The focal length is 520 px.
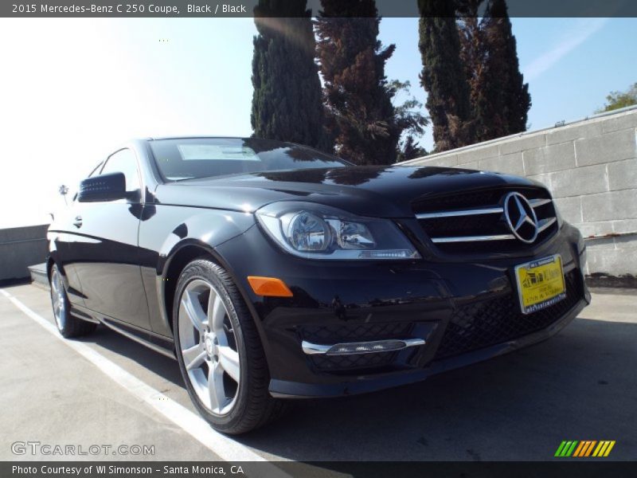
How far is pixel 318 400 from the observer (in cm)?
257

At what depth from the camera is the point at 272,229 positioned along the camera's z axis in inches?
80.5

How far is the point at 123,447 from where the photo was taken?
90.8 inches

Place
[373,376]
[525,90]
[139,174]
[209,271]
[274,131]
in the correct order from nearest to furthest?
[373,376], [209,271], [139,174], [274,131], [525,90]

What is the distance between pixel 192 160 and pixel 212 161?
0.42ft

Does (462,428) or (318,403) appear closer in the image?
(462,428)

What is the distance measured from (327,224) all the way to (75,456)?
1.51 metres

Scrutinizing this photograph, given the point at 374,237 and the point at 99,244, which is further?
the point at 99,244

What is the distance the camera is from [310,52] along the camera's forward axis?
55.3 feet

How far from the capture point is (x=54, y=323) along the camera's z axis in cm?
584

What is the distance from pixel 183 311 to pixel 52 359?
213cm

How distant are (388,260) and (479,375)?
1135 mm

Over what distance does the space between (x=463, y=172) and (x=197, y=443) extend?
179cm

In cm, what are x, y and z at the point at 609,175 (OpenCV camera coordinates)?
(257, -56, 455)

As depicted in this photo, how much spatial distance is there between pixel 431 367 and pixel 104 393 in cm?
210

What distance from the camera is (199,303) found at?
2473mm

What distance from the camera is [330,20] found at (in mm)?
23922

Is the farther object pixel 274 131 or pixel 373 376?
pixel 274 131

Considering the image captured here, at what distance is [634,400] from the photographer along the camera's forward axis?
2271 mm

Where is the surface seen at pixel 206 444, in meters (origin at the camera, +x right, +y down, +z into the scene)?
(-0.49, 0.89, 2.25)

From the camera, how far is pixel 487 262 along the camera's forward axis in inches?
82.6

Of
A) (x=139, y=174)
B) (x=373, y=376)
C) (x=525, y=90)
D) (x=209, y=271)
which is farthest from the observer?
(x=525, y=90)

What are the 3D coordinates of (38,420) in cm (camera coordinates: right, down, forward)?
(-147, 95, 271)
